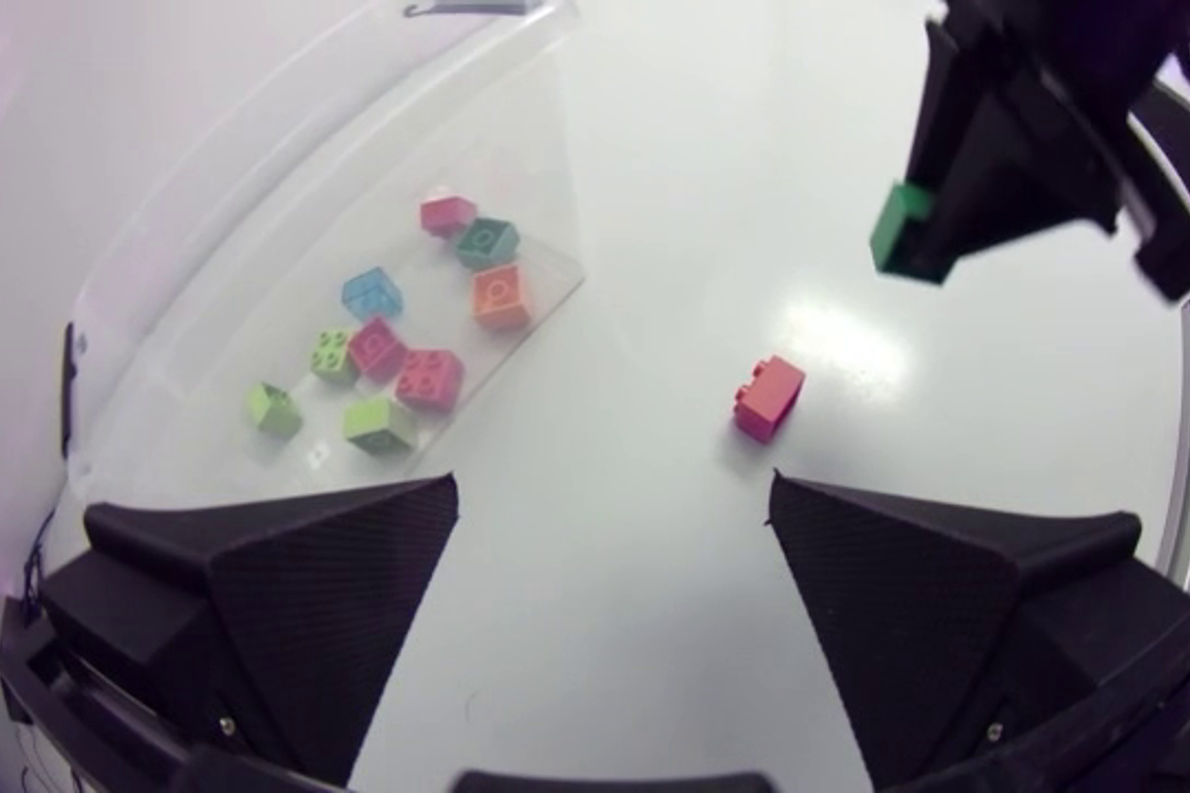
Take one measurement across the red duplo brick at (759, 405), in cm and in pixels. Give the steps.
True span ≈ 4.1 cm
Edges: (743, 432), (788, 361)
Span in pixels = √((788 − 743)² + (432 − 361)²) = 84 px
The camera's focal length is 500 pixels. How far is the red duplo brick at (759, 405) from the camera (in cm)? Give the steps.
Distance from the camera = focal length × true span / span in pixels = 500 × 4.1 / 84 = 24.4 cm
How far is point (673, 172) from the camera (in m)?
0.349
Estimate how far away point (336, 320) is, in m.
0.172
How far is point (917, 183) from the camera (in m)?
0.157
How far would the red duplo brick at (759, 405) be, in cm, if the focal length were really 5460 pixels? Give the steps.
Distance from the camera = focal length × true span / span in pixels = 5460 × 4.1 / 84 = 266.5 cm
